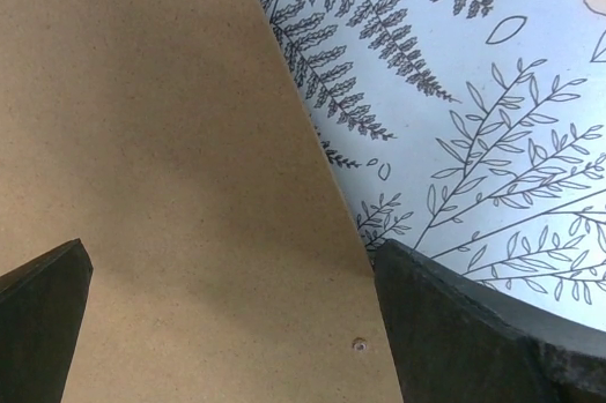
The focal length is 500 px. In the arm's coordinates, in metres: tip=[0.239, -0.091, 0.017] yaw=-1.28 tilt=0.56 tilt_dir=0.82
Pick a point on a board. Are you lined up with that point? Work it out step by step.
Board: at (27, 82)
Going straight down, the gripper lands at: (241, 233)
Error right in the picture ≈ -0.072 m
Error up in the picture ≈ 0.046 m
Picture right, in the arm's axes = (cos(yaw), sin(yaw)) = (cos(-1.28), sin(-1.28)) = (0.287, -0.958)
Picture up, in the arm's axes = (-sin(yaw), cos(yaw)) = (0.958, 0.287)
Move = error right × picture right + error up × picture up = -0.072 × (0.287, -0.958) + 0.046 × (0.958, 0.287) = (0.023, 0.082) m
New position = tip + move = (0.239, -0.091) + (0.023, 0.082) = (0.262, -0.009) m
Distance to move = √(0.023² + 0.082²) = 0.085 m
Lined up (within 0.02 m)? 0.085 ≥ 0.02, so no
